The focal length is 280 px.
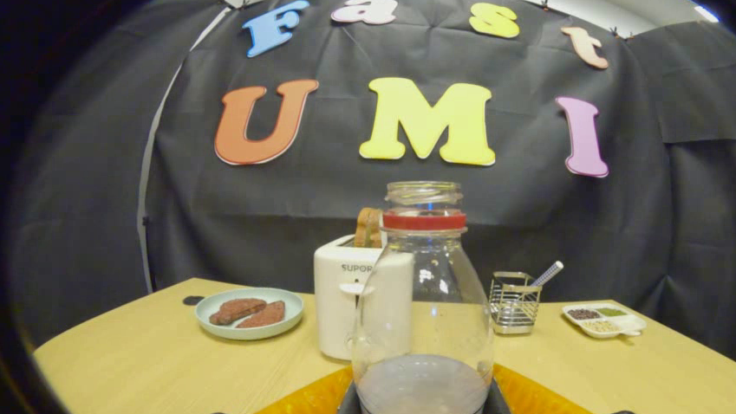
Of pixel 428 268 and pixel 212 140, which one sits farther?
pixel 212 140

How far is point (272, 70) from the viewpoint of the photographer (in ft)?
2.563

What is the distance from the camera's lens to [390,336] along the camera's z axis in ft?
0.294

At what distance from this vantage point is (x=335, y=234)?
670 mm

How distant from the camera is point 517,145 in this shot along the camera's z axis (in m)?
0.657

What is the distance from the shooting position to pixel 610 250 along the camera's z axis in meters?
0.593

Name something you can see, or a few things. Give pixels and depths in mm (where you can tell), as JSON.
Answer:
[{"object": "green plate", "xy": [250, 314]}, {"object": "counter", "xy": [144, 368]}, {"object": "orange mat", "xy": [303, 407], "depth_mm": 83}, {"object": "bottle", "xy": [422, 342], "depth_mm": 85}, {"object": "white toaster", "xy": [342, 294], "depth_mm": 304}, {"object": "wire basket", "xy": [513, 303]}]

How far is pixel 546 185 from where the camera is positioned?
631 mm

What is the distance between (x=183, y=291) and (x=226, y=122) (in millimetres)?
557

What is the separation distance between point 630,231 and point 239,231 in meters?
1.138

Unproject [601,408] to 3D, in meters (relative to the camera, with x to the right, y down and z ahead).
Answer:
(0.242, 0.237, 0.144)

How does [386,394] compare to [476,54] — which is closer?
[386,394]

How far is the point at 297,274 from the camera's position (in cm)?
67.4

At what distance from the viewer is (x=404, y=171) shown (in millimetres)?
676

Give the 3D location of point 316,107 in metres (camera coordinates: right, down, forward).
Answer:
(-0.149, -0.315, 0.733)

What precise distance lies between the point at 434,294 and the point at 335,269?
0.231m

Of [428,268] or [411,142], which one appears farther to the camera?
[411,142]

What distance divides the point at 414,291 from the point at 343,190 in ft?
1.975
